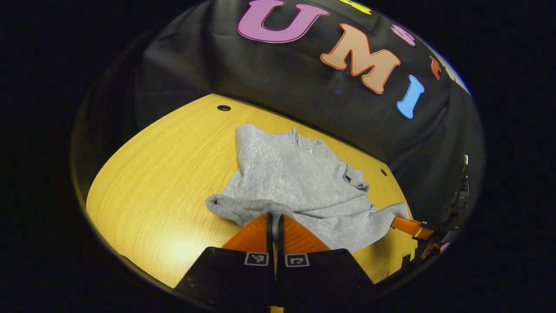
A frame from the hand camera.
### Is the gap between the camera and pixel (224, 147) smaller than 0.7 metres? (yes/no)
Yes

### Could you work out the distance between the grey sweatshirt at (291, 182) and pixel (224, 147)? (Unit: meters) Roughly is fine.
0.19 metres

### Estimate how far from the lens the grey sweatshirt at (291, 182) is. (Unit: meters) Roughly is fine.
0.25 metres

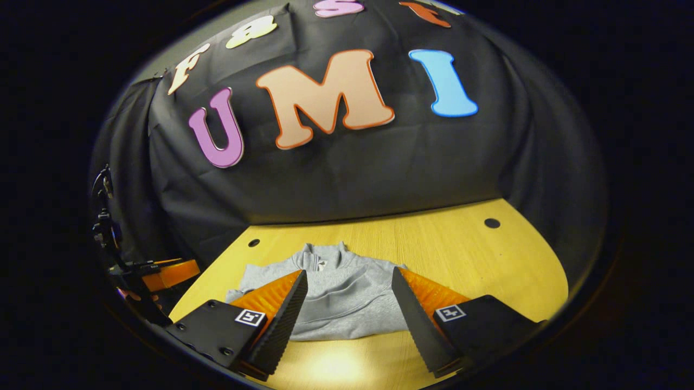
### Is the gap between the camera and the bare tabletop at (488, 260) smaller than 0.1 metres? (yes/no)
No

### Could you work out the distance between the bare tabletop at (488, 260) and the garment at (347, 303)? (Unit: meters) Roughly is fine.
0.34 metres

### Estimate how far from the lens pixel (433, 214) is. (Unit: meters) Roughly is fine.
0.52 metres

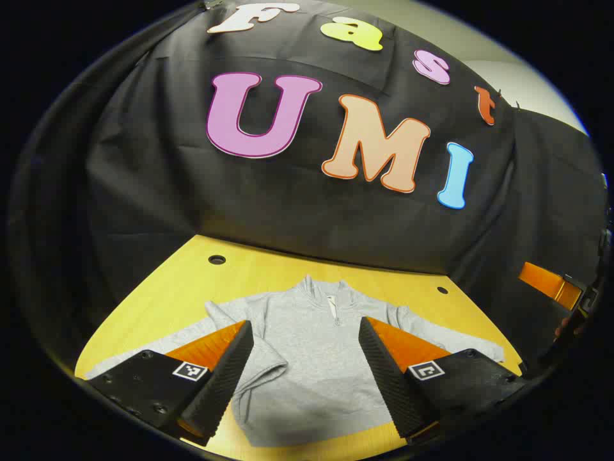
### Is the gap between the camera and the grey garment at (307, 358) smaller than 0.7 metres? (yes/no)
Yes

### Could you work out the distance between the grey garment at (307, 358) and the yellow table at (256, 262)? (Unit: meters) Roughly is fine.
0.38 metres

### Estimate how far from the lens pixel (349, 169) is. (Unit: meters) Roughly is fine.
0.60 metres

